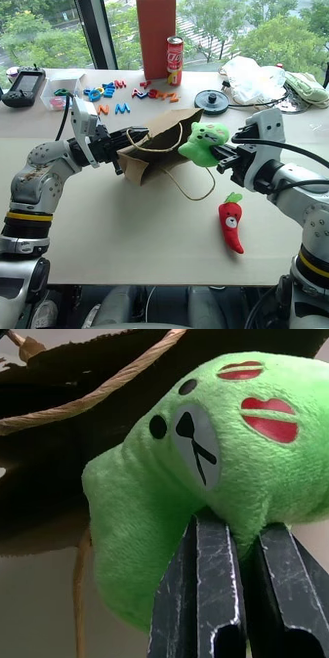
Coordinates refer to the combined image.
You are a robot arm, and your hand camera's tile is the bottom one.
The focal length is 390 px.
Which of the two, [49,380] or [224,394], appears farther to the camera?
[49,380]

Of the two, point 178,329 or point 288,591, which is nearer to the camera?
point 288,591

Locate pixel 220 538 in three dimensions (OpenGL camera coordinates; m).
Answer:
(0.011, -0.009, -0.077)

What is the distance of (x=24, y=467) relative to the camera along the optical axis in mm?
208

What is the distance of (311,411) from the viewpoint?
8.3cm

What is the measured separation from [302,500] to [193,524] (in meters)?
0.025

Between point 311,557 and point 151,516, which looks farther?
point 151,516

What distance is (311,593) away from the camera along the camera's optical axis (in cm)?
6.3

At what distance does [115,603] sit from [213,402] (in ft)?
0.220

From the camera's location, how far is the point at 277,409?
0.273 feet

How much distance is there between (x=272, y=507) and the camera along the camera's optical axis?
0.259 feet

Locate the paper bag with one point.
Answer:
(88, 427)

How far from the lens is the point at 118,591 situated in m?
0.115

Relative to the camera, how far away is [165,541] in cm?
10.8

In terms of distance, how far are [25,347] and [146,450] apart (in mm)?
92

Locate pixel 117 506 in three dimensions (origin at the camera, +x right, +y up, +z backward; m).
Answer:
(-0.014, -0.004, -0.117)

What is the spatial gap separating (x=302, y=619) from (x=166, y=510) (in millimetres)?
57

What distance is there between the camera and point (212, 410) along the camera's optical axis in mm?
88
